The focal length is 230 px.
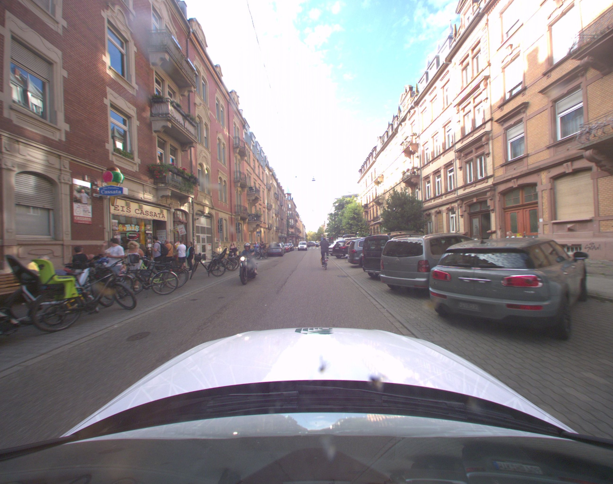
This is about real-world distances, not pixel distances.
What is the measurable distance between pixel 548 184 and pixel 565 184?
620 mm

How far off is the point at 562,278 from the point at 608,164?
1021 cm

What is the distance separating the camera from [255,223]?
28.5 m

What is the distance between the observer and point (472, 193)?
53.8ft

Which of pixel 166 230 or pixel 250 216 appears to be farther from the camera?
pixel 250 216

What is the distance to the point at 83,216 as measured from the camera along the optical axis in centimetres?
812

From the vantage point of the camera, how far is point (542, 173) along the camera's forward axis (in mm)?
11820

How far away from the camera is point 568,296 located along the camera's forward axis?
3.48 m

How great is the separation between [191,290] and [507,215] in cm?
1792

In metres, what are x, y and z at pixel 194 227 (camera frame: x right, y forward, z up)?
(-7.95, 15.76, 0.86)

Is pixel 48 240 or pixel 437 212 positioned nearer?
pixel 48 240

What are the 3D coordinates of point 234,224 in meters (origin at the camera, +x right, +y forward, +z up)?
(-7.76, 23.45, 1.59)

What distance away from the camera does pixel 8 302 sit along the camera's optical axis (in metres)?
4.04

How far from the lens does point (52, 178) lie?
23.7 feet

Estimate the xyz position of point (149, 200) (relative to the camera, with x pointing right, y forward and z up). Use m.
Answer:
(-8.03, 11.44, 1.98)

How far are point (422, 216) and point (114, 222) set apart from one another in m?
24.4

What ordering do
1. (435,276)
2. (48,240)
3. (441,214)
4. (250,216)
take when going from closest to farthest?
(435,276) < (48,240) < (441,214) < (250,216)

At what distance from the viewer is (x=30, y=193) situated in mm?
6753

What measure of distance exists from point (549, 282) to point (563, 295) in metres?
0.38

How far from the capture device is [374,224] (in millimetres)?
44434

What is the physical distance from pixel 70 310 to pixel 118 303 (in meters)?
1.09

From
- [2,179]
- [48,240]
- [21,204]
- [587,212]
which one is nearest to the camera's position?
[2,179]
